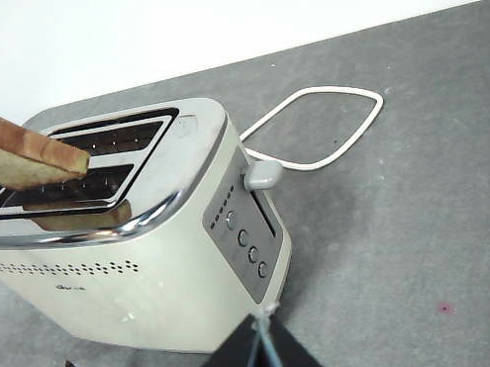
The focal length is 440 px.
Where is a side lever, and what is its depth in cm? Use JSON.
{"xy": [262, 175], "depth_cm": 34.0}
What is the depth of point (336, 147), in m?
0.553
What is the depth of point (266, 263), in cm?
38.1
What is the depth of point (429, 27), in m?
0.659
